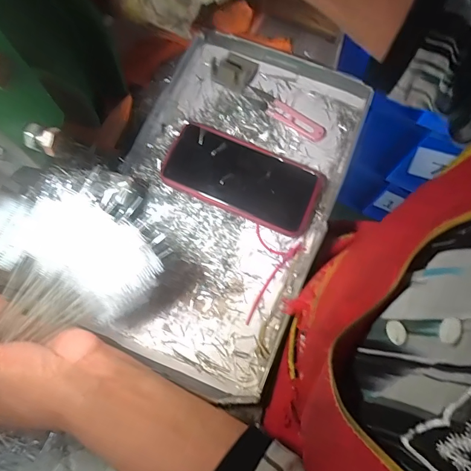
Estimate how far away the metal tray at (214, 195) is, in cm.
38.8
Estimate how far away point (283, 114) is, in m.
0.420
